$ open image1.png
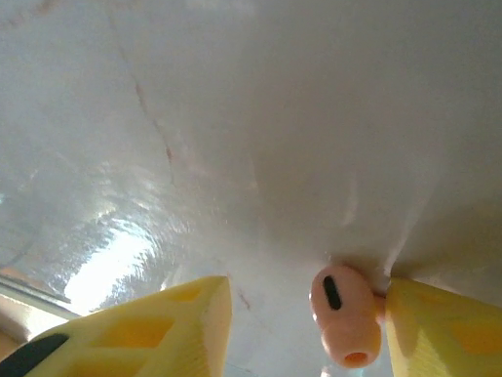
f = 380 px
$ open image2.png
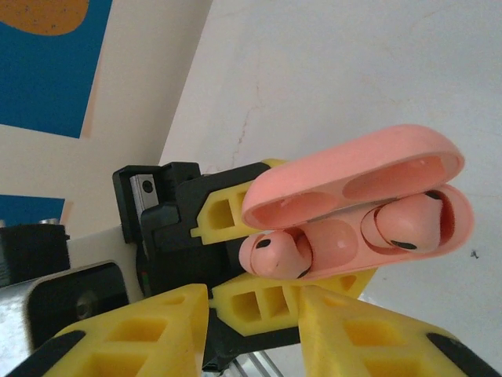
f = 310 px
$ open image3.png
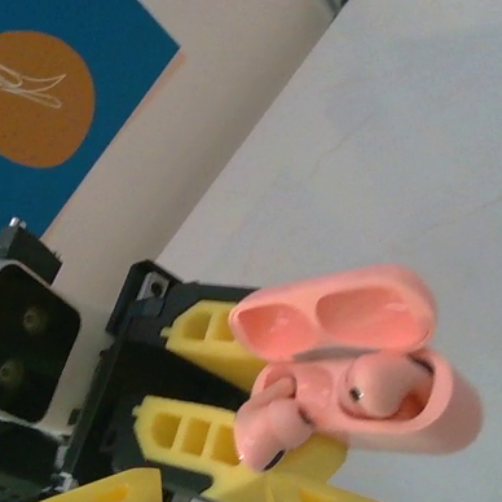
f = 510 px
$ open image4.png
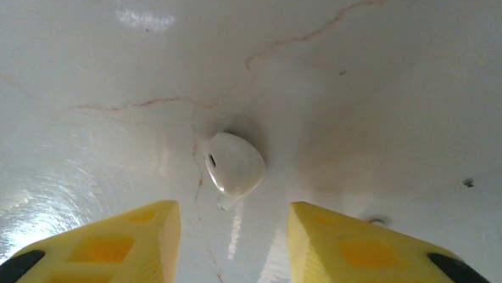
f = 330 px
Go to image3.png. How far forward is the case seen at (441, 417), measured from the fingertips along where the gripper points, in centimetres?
2.0

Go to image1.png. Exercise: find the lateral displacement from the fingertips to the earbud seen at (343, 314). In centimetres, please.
right: 0.7

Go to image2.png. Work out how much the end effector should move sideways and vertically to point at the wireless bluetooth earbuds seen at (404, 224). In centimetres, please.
right: 3.9, then up: 2.9

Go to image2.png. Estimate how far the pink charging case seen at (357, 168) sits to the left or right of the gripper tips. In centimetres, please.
right: 2.5

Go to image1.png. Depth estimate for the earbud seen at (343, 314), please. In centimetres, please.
8.2

